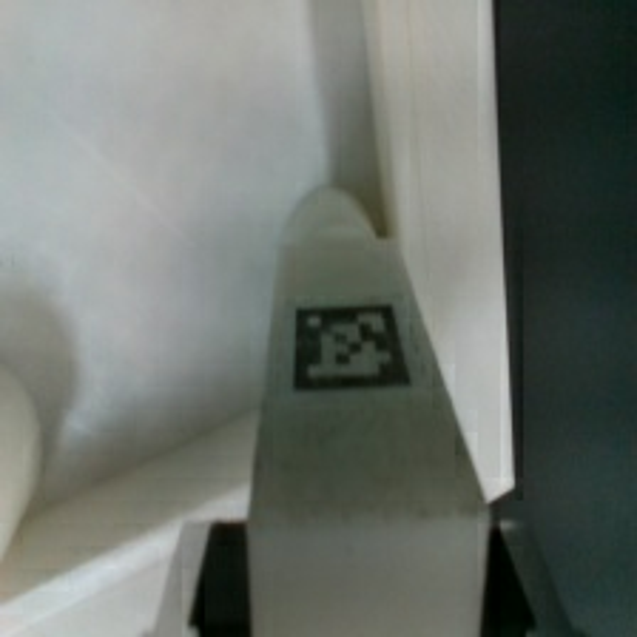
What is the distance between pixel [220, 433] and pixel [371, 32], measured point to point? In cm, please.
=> 8.5
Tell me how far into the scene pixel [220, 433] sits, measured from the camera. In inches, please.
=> 5.9
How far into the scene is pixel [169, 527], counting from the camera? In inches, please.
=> 5.0
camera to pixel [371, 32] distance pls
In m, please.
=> 0.128
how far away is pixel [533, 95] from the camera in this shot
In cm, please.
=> 14.1
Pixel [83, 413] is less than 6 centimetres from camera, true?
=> no
